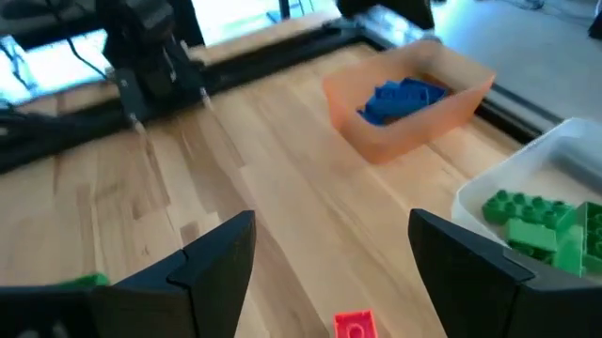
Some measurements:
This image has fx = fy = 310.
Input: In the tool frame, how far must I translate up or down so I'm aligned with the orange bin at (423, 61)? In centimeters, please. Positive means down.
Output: -4.8
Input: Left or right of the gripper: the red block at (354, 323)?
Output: right
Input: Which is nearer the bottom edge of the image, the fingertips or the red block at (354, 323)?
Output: the red block at (354, 323)
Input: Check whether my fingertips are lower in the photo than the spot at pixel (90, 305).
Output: no
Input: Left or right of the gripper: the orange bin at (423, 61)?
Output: right
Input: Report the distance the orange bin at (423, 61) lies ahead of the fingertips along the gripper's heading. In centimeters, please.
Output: 38.2
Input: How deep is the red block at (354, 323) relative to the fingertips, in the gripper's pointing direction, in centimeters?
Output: 8.7
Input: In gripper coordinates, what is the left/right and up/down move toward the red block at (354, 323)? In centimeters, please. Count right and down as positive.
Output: 2.8, 14.4
